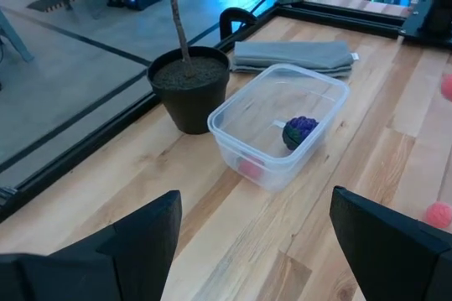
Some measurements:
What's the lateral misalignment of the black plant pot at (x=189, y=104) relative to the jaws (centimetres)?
For the black plant pot at (x=189, y=104): 6.5 centimetres left.
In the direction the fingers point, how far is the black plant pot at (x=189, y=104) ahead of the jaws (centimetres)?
Around 28.0 centimetres to go.
